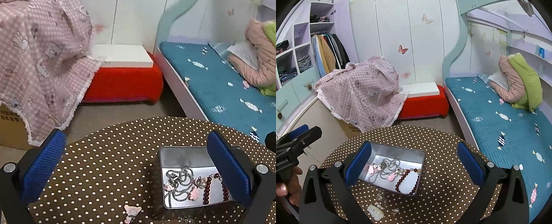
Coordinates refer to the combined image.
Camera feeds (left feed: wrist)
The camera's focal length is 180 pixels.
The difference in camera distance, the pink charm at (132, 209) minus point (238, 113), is -26 inches.
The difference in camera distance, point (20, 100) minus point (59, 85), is -8 inches.
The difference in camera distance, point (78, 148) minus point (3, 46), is -8 inches.
